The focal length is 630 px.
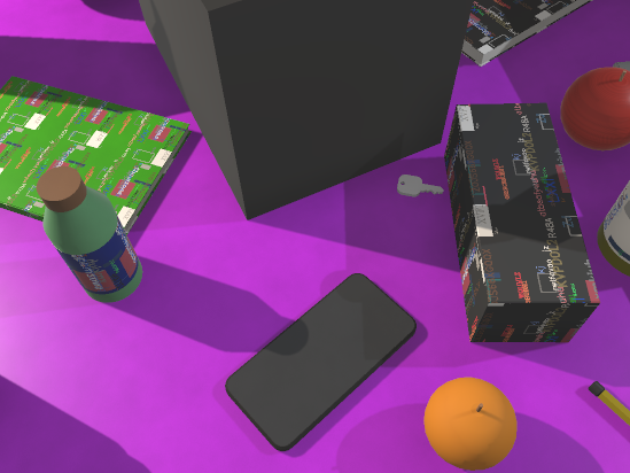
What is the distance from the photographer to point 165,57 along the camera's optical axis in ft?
2.14

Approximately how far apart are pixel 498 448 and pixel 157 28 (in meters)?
0.49

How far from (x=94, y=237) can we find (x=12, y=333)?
13.2cm

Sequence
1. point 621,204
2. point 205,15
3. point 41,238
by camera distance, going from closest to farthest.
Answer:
point 205,15
point 621,204
point 41,238

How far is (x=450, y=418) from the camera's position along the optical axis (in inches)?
16.05

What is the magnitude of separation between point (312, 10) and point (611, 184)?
0.33 m

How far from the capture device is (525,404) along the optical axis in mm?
464

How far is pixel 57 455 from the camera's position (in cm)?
44.8

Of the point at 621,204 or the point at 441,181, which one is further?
the point at 441,181

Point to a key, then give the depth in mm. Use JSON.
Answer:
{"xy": [415, 186], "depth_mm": 571}

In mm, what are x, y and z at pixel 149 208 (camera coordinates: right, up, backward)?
(-150, 26, -567)

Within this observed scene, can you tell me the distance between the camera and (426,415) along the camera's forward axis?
42.7 cm

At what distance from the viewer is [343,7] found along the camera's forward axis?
419 millimetres

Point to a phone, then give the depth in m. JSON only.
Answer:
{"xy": [319, 361], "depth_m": 0.476}

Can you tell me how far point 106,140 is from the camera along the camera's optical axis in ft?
1.96

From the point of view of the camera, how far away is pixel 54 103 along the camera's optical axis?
626 mm

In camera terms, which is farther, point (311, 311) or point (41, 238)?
point (41, 238)

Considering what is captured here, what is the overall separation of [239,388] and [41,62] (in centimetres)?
44.0

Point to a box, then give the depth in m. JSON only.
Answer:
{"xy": [515, 226], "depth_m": 0.467}

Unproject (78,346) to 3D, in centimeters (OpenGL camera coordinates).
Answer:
(-18.8, -8.7, -49.4)

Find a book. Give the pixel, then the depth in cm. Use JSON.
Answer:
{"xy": [54, 137], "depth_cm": 60.1}
